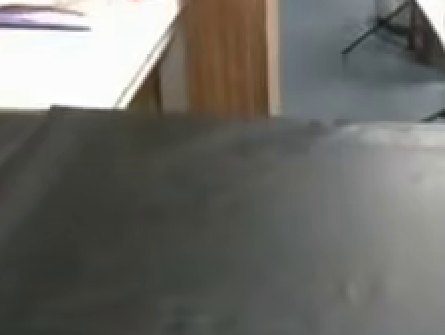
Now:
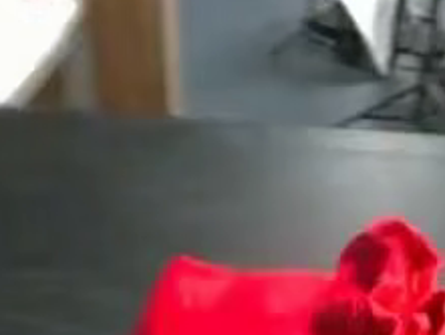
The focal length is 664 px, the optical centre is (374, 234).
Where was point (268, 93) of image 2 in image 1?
[343, 95]
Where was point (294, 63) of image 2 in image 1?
[365, 63]
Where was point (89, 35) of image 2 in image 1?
[184, 37]
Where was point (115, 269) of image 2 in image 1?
[276, 292]
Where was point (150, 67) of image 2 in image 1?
[248, 69]
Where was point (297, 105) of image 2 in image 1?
[372, 106]
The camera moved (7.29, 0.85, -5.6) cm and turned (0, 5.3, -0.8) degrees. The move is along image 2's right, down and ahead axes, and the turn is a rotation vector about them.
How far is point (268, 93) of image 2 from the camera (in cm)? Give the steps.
Same point in image 1: (343, 95)
Lens distortion: small
Corrected for the turn = (343, 95) rotated by (0, -5.3, 0.8) degrees = (283, 93)
Shift in x = 283 - 268 = 15 px
Pixels from centre = 283 - 374 = -91 px
Depth = (focal length * move right - pixels from centre * move ahead) / shift = (664 * 7.29 - (-91) * (-5.6)) / 15 = (4840.56 - 509.6) / 15 = 4330.96 / 15 = 288.7 cm
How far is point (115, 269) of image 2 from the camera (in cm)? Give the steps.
Same point in image 1: (276, 292)
Lens distortion: small
Corrected for the turn = (276, 292) rotated by (0, -5.3, 0.8) degrees = (211, 291)
Shift in x = 211 - 115 = 96 px
Pixels from centre = 211 - 374 = -163 px
Depth = (focal length * move right - pixels from centre * move ahead) / shift = (664 * 7.29 - (-163) * (-5.6)) / 96 = (4840.56 - 912.8) / 96 = 3927.76 / 96 = 40.9 cm
